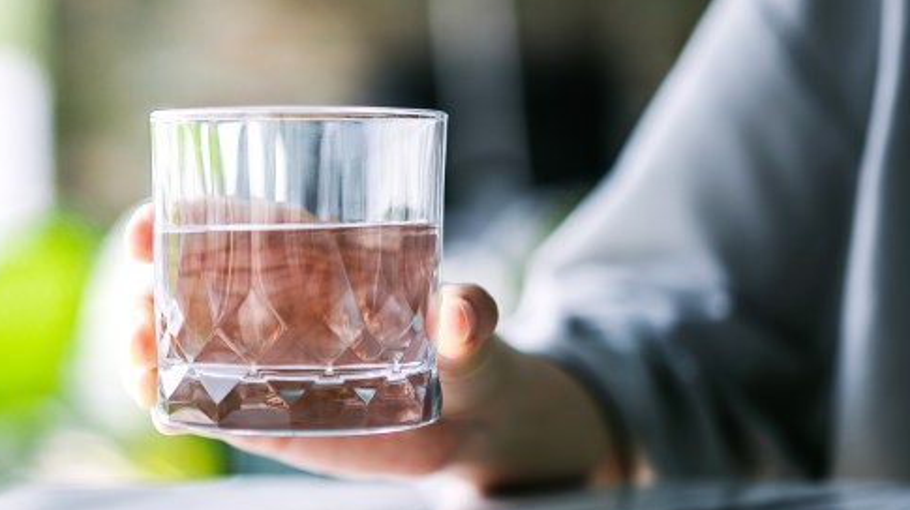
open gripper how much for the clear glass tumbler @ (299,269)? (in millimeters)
78 millimeters

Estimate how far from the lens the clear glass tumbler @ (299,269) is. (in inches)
27.0 inches

